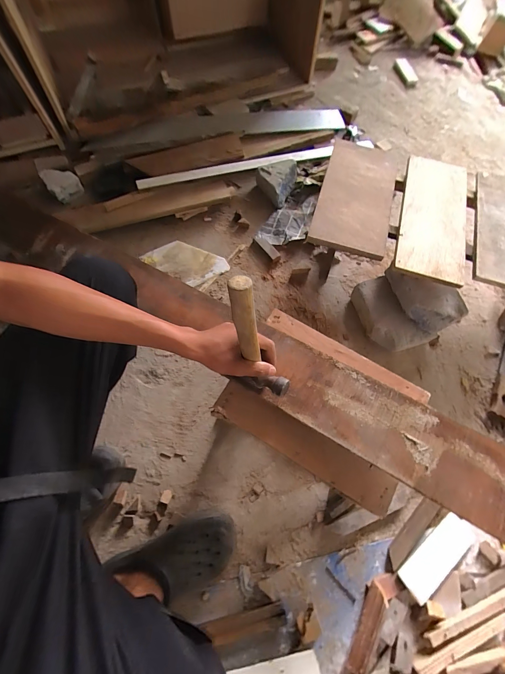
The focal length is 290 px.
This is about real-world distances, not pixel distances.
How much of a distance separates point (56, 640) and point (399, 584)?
1.921ft

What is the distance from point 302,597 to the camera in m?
0.572

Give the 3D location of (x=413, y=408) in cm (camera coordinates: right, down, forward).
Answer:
(25.2, 11.1, 45.5)

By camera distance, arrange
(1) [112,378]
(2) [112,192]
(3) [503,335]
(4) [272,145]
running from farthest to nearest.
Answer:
(4) [272,145], (2) [112,192], (3) [503,335], (1) [112,378]

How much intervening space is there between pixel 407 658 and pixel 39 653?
2.010ft

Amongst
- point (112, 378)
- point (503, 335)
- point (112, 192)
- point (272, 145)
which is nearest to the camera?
point (112, 378)

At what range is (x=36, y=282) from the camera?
0.345 metres

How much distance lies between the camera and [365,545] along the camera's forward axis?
2.002ft

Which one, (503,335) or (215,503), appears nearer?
(215,503)

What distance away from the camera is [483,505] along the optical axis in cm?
39.8

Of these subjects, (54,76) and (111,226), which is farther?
(54,76)

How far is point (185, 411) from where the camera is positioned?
27.80 inches

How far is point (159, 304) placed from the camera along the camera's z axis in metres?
0.577

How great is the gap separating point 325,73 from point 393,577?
6.277 feet

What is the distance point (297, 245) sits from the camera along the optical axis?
89.1 centimetres

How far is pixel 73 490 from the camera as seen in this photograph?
37.0 cm

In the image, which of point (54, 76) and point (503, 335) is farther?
point (54, 76)

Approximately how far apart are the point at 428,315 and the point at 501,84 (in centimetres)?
154.6

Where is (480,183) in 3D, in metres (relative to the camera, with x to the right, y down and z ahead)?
(0.599, -0.402, 0.761)

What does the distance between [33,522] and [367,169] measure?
962 mm

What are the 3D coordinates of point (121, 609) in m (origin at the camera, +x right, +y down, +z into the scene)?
(-0.159, 0.330, 0.352)

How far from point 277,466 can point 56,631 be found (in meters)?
0.451

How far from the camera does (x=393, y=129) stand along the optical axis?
1.196m
